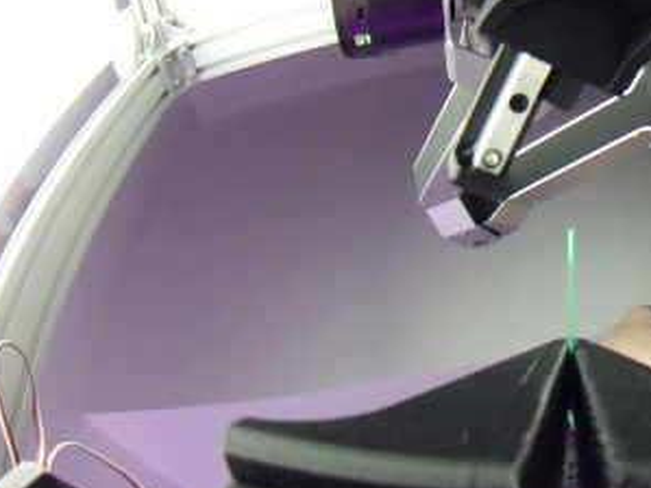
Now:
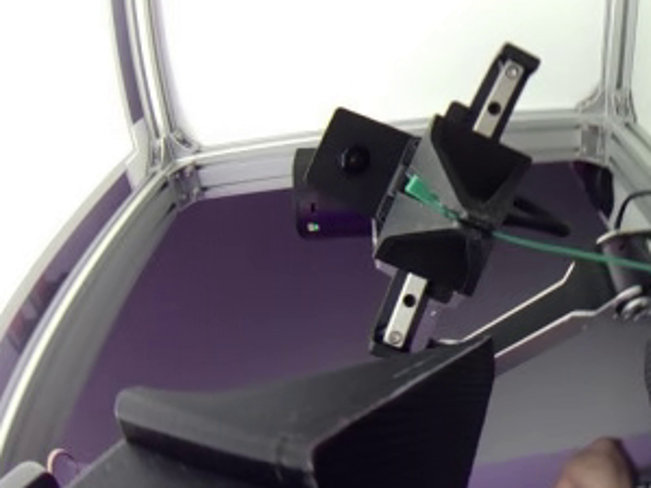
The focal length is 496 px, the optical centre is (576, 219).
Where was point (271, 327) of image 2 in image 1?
[282, 238]
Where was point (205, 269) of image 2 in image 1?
[210, 190]
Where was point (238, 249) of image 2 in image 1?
[242, 165]
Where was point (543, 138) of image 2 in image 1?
out of view
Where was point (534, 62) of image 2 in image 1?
out of view
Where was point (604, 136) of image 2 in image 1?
out of view
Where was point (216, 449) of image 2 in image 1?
on the gripper
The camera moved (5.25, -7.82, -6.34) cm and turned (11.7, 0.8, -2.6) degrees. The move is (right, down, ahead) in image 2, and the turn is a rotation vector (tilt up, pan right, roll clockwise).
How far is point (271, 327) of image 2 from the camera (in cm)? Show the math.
Same point in image 1: (282, 238)
Lens distortion: too large to triangulate
Depth ~ 173.9 cm
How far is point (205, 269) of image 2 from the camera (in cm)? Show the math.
Same point in image 1: (210, 190)
Lens distortion: too large to triangulate
Depth ~ 197.0 cm
